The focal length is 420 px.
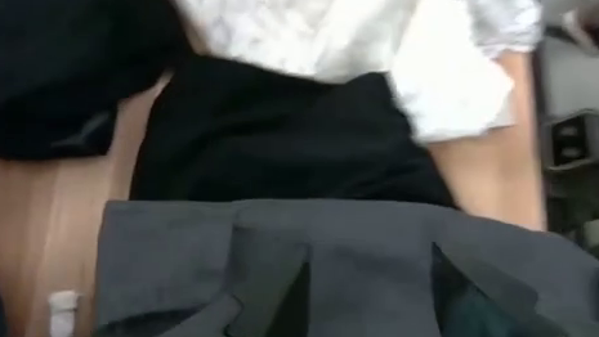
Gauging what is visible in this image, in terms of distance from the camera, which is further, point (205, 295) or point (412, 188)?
point (412, 188)

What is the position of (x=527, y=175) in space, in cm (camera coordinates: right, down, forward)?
(20.0, 0.6, 34.8)

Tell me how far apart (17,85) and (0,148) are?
0.04m

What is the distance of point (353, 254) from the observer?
20.2 cm

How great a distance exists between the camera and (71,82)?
0.744 ft

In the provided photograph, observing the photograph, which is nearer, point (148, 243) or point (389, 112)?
point (148, 243)

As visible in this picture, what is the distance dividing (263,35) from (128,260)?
172mm

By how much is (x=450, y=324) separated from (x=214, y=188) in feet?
0.56

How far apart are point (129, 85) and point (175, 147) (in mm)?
49

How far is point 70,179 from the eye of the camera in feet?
0.81

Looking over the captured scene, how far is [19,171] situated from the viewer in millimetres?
243

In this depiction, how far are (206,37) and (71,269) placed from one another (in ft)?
0.52

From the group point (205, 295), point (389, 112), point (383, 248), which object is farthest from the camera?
point (389, 112)

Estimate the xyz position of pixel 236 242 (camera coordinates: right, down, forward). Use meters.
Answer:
(-0.026, 0.031, 0.176)

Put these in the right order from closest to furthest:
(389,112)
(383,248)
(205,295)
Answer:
(205,295)
(383,248)
(389,112)

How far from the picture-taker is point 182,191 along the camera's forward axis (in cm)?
23.6

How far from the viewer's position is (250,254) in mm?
175

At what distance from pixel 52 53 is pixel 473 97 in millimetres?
252

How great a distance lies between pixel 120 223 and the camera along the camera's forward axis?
0.562 ft

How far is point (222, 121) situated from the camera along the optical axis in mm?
252

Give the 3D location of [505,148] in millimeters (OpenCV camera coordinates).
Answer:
(179, -18, 348)

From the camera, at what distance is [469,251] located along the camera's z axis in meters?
0.23
